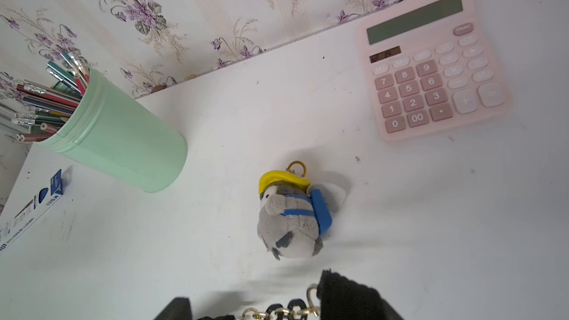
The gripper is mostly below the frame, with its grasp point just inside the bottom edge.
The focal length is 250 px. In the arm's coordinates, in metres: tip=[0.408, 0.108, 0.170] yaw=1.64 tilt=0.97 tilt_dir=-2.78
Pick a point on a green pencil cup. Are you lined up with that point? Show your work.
Green pencil cup: at (112, 137)
Spot straight below the gripper: (342, 304)
Error right in the picture ≈ -0.230 m
Error up in the picture ≈ 0.162 m
Picture right, in the arm's axes = (cos(yaw), sin(yaw)) = (cos(1.64), sin(1.64)) = (-0.069, 0.998)
Picture up, in the arm's axes = (-sin(yaw), cos(yaw)) = (-0.998, -0.069)
Move = error right × picture right + error up × picture up = -0.230 × (-0.069, 0.998) + 0.162 × (-0.998, -0.069) = (-0.146, -0.241) m
New position = tip + move = (0.408, 0.108) + (-0.146, -0.241) = (0.262, -0.133) m
Distance to move = √((-0.146)² + (-0.241)²) = 0.282 m
Lined up (within 0.02 m)? 0.282 ≥ 0.02, so no
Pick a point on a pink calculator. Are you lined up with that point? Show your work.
Pink calculator: at (438, 86)
Spot straight below the gripper: (342, 304)
Error right in the picture ≈ 0.121 m
Error up in the picture ≈ 0.190 m
Picture right, in the arm's axes = (cos(yaw), sin(yaw)) = (cos(1.64), sin(1.64)) = (-0.069, 0.998)
Picture up, in the arm's axes = (-sin(yaw), cos(yaw)) = (-0.998, -0.069)
Move = error right × picture right + error up × picture up = 0.121 × (-0.069, 0.998) + 0.190 × (-0.998, -0.069) = (-0.198, 0.108) m
New position = tip + move = (0.408, 0.108) + (-0.198, 0.108) = (0.210, 0.216) m
Distance to move = √((-0.198)² + 0.108²) = 0.226 m
Lined up (within 0.02 m)? 0.226 ≥ 0.02, so no
